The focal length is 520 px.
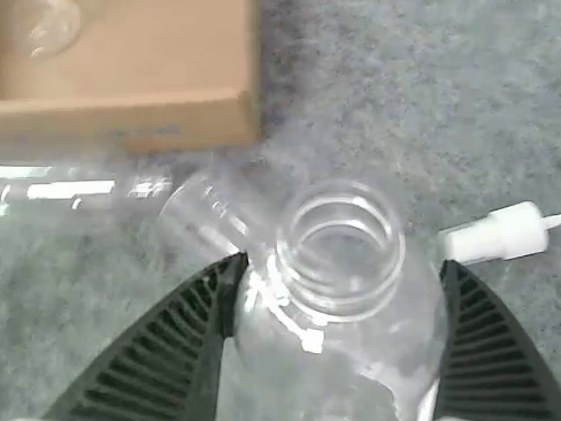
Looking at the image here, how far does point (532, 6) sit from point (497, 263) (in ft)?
0.527

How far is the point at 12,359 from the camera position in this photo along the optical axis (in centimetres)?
25.1

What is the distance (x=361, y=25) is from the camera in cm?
30.0

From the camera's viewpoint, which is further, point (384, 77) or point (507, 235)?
point (384, 77)

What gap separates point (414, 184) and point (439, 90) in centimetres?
6.0

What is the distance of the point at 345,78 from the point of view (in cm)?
28.9

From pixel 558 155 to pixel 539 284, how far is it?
0.232 feet

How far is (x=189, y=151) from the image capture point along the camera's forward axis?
0.880ft

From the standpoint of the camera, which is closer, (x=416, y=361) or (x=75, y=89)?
(x=416, y=361)

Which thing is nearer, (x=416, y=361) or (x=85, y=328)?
(x=416, y=361)

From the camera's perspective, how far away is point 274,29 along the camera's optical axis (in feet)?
0.994

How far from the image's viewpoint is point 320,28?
0.988 ft

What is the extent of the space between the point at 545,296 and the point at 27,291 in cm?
25.0

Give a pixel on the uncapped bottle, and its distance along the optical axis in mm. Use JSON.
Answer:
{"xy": [323, 360], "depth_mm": 112}

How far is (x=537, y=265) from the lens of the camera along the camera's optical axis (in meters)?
0.250

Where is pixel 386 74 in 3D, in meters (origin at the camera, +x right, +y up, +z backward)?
(0.060, 0.077, -0.289)

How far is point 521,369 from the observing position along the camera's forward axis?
0.093m

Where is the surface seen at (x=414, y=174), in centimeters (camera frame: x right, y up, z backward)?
(7.0, 1.9, -26.8)
